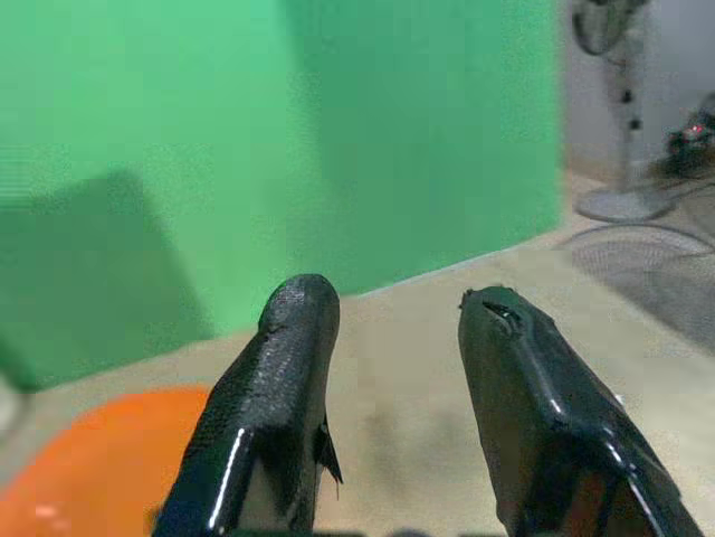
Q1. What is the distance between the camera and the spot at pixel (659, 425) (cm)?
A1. 28.1 centimeters.

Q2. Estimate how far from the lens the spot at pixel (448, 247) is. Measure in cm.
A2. 50.1 centimeters.

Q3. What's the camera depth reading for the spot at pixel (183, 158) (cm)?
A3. 41.6 centimeters.

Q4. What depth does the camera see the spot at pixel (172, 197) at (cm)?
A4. 42.9 centimeters.

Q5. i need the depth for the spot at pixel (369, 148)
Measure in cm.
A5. 44.2 centimeters.

